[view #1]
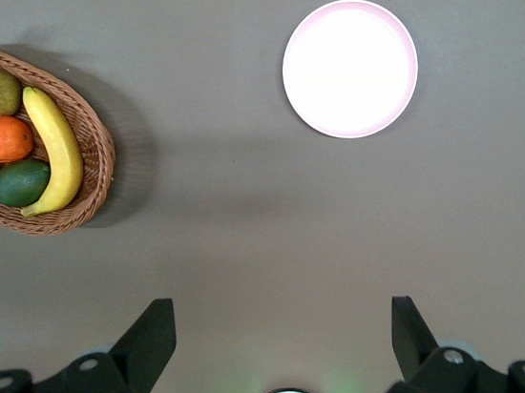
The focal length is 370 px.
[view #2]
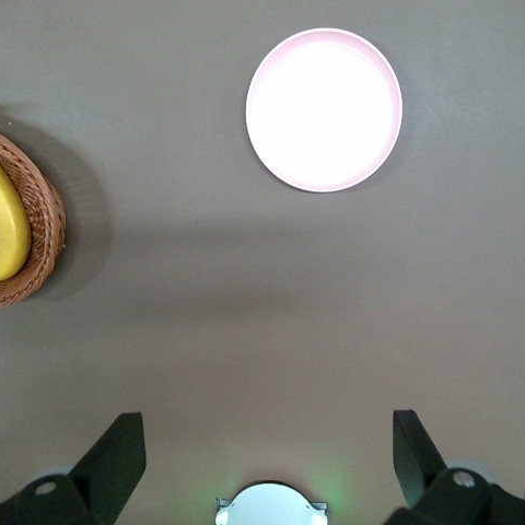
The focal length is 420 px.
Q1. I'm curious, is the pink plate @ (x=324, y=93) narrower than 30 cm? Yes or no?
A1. Yes

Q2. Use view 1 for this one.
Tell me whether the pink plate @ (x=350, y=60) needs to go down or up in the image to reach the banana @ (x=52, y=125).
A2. Down

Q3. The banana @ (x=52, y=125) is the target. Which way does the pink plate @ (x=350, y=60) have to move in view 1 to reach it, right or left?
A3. Left

